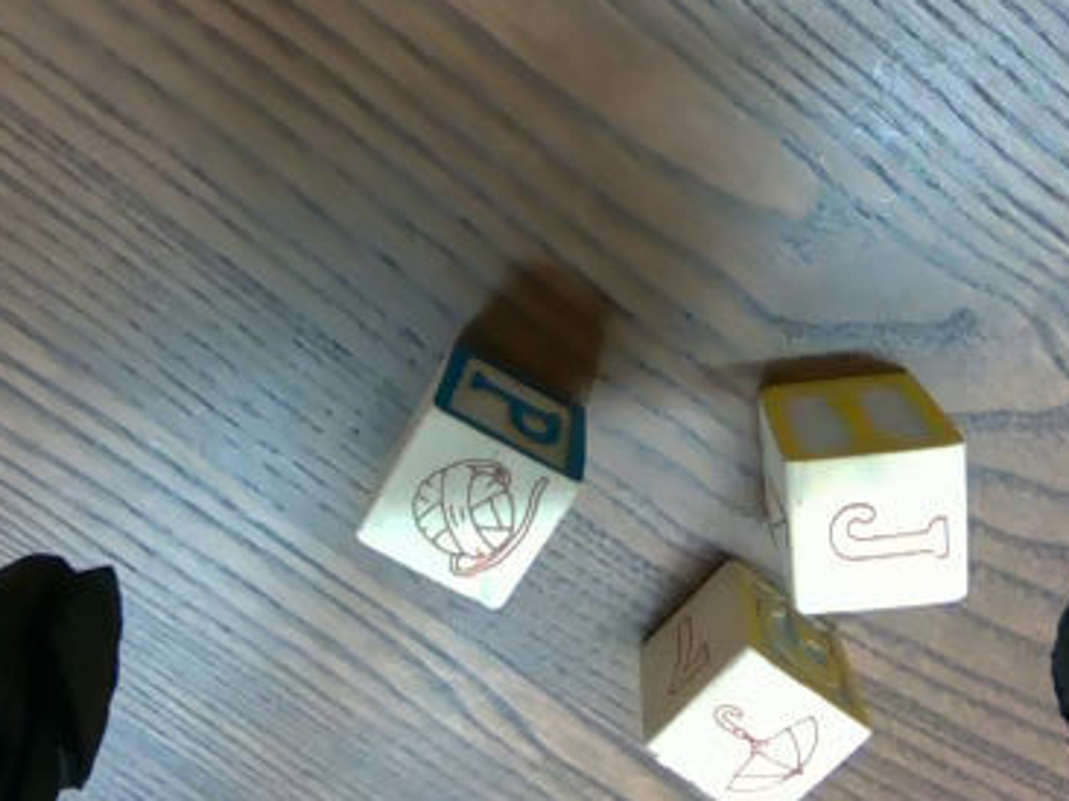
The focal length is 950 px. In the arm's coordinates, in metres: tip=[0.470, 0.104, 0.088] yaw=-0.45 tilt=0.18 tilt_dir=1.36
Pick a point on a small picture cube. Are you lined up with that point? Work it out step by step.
Small picture cube: pixel (477, 486)
Where the gripper would land: (565, 320)
Gap right in the image ≈ -0.014 m
Gap up in the image ≈ -0.020 m
Image right, in the arm's axes = (cos(yaw), sin(yaw)) = (cos(-0.45), sin(-0.45)) = (0.900, -0.435)
Image up, in the arm's axes = (-sin(yaw), cos(yaw)) = (0.435, 0.900)
Move = gap right × image right + gap up × image up = -0.014 × (0.900, -0.435) + (-0.020) × (0.435, 0.900) = (-0.021, -0.012) m
New position = tip + move = (0.470, 0.104) + (-0.021, -0.012) = (0.449, 0.092) m
Length of the move = √((-0.021)² + (-0.012)²) = 0.024 m
Lined up (within 0.02 m)? 0.024 ≥ 0.02, so no
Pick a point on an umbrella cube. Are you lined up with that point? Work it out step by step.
Umbrella cube: pixel (757, 717)
Where the gripper would land: (565, 320)
Gap right in the image ≈ 0.038 m
Gap up in the image ≈ -0.066 m
Image right, in the arm's axes = (cos(yaw), sin(yaw)) = (cos(-0.45), sin(-0.45)) = (0.900, -0.435)
Image up, in the arm's axes = (-sin(yaw), cos(yaw)) = (0.435, 0.900)
Move = gap right × image right + gap up × image up = 0.038 × (0.900, -0.435) + (-0.066) × (0.435, 0.900) = (0.005, -0.076) m
New position = tip + move = (0.470, 0.104) + (0.005, -0.076) = (0.475, 0.028) m
Length of the move = √(0.005² + (-0.076)²) = 0.076 m
Lined up (within 0.02 m)? 0.076 ≥ 0.02, so no
